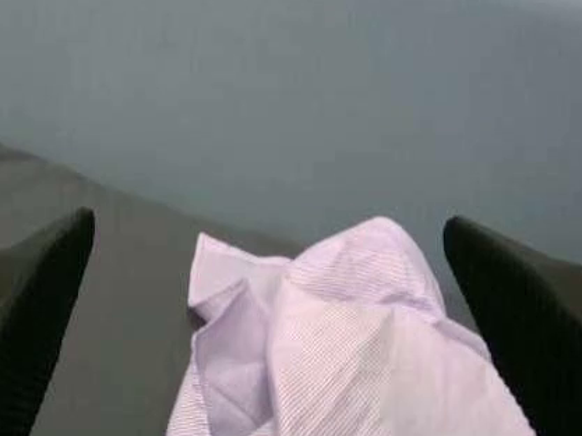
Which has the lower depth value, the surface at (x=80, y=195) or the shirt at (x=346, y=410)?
The shirt at (x=346, y=410).
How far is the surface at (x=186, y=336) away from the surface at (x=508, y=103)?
51 centimetres.
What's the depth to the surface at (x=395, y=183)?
70 centimetres.
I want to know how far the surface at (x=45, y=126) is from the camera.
69 centimetres.
